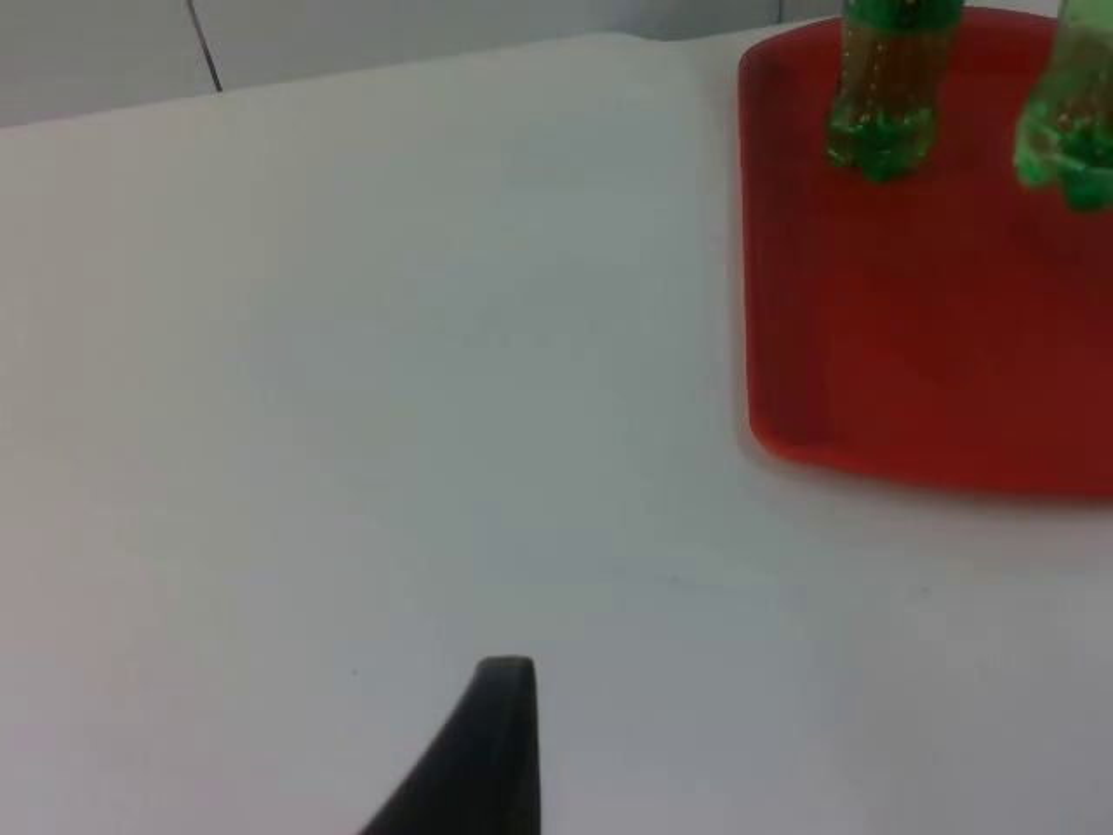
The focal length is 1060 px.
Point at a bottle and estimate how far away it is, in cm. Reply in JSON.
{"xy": [894, 39], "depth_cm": 55.2}
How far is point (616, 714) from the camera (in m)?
0.421
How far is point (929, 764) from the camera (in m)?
0.403
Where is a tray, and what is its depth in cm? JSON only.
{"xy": [929, 312], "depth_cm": 55.1}
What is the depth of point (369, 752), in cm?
41.7
